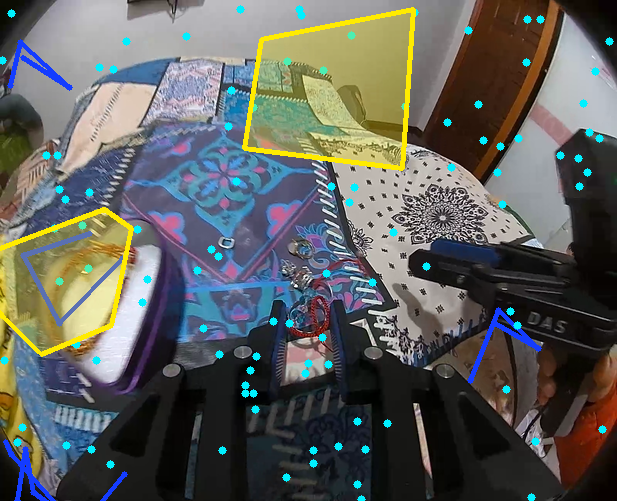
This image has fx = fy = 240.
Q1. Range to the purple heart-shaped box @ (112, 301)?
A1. 9.1 centimeters

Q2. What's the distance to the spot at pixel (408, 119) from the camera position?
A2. 179.5 centimeters

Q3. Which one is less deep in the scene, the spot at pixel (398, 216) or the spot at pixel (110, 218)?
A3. the spot at pixel (110, 218)

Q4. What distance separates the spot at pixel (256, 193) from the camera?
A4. 19.1 centimeters

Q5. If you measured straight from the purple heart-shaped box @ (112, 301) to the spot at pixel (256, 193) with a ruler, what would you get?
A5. 13.9 centimeters

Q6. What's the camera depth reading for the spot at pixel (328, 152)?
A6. 24.2 centimeters

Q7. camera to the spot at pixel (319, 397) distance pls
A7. 11.3 centimeters

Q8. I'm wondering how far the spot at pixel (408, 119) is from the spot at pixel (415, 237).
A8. 212.4 centimeters

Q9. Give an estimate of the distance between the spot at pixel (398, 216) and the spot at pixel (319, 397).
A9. 19.2 centimeters

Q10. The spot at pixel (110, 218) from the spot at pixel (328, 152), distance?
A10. 22.3 centimeters

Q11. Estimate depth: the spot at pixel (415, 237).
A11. 21.0 centimeters

